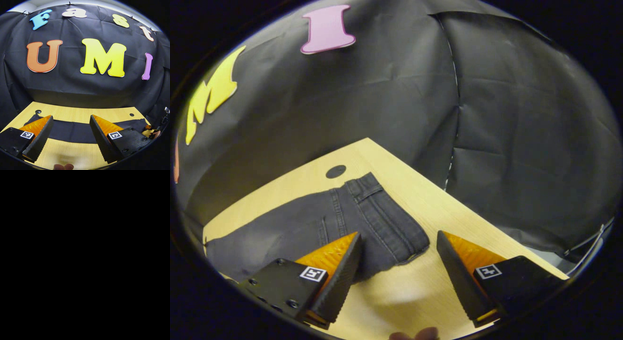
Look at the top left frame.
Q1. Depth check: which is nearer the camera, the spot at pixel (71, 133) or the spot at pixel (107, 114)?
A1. The spot at pixel (71, 133) is nearer.

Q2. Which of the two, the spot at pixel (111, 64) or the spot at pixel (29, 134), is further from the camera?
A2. the spot at pixel (111, 64)

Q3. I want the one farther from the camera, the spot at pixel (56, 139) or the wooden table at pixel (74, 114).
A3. The wooden table at pixel (74, 114) is the farther one.

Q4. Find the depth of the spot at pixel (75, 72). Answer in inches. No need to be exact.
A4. I'd estimate 21 inches.

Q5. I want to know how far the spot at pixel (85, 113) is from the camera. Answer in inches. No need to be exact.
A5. Roughly 24 inches from the viewpoint.

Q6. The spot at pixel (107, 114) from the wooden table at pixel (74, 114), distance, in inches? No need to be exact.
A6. roughly 11 inches

